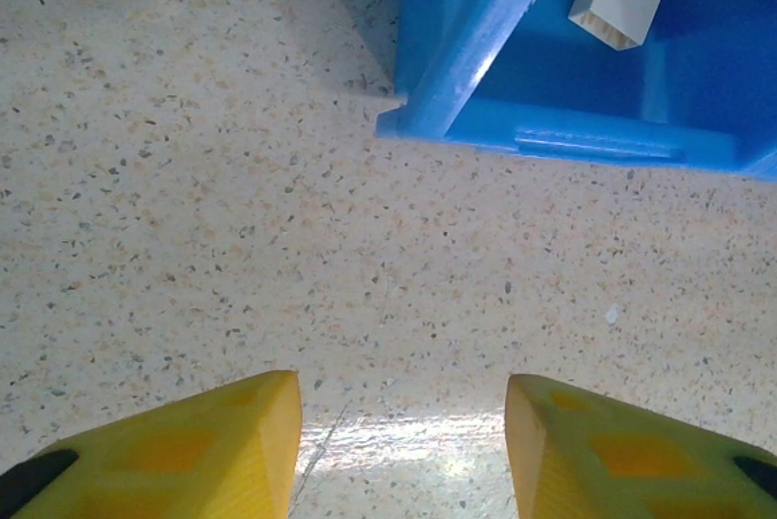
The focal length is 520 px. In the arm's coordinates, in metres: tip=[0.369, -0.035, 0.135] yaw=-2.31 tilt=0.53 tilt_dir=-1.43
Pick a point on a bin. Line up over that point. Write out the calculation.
Bin: at (721, 90)
Going straight down, the gripper lands at: (296, 275)
Offset right in the picture: about 0.162 m
Offset up in the picture: about 0.075 m
Picture right, in the arm's axes = (cos(yaw), sin(yaw)) = (cos(-2.31), sin(-2.31)) = (-0.674, -0.739)
Picture up, in the arm's axes = (-sin(yaw), cos(yaw)) = (0.739, -0.674)
Move = offset right * picture right + offset up * picture up = 0.162 * (-0.674, -0.739) + 0.075 * (0.739, -0.674) = (-0.054, -0.170) m
New position = tip + move = (0.369, -0.035) + (-0.054, -0.170) = (0.315, -0.205) m
Distance to move = sqrt((-0.054)^2 + (-0.170)^2) = 0.178 m
Lined up to begin with (within 0.02 m)? 0.178 >= 0.02, so no
